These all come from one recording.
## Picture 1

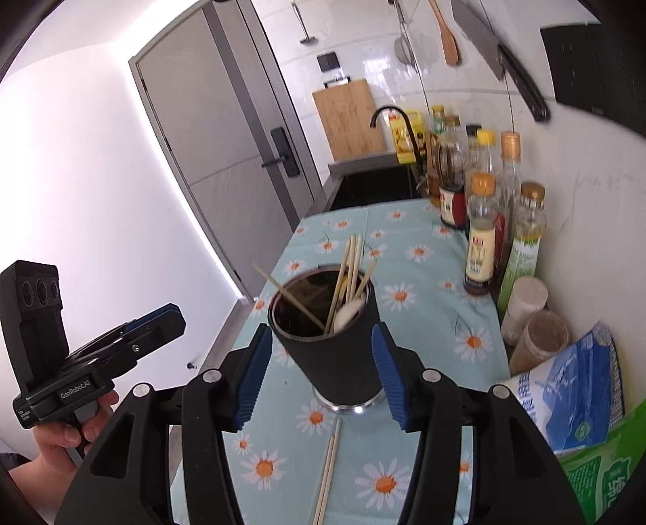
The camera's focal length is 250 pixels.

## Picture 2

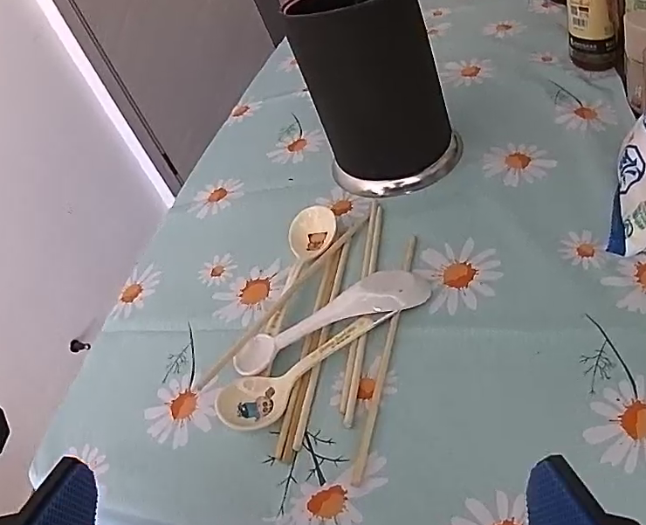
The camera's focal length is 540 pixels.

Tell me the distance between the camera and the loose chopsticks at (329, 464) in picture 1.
23.1 cm or so.
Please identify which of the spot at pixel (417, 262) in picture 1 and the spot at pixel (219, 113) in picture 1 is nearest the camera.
The spot at pixel (417, 262) in picture 1 is closer to the camera.
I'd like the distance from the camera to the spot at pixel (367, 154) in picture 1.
Roughly 106.0 cm.
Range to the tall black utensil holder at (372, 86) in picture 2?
I'd estimate 38.5 cm.
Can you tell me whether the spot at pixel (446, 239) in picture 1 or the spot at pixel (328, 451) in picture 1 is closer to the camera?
Closer: the spot at pixel (328, 451) in picture 1
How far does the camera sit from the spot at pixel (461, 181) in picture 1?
Estimated at 44.0 cm.
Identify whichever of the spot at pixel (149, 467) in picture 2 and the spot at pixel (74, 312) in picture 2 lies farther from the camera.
That would be the spot at pixel (74, 312) in picture 2.
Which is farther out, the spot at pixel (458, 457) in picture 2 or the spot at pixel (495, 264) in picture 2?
The spot at pixel (495, 264) in picture 2 is the farther one.
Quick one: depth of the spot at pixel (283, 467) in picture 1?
Roughly 24.0 cm.
